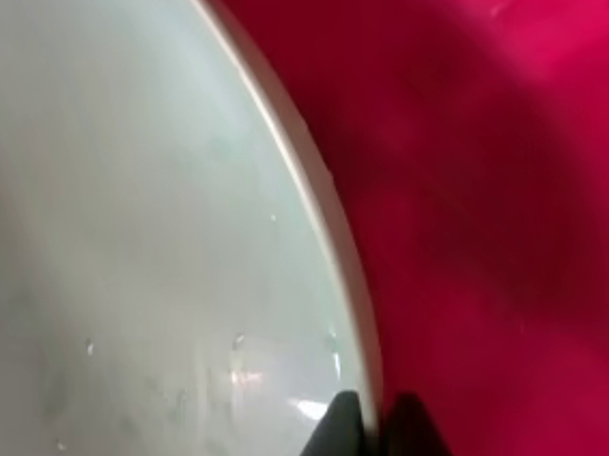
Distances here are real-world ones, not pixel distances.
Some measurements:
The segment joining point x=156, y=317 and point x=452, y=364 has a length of 2.1 inches.
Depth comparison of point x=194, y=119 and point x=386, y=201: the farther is point x=386, y=201.
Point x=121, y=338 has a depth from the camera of 4.9 inches.
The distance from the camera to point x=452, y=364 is 5.2 inches.
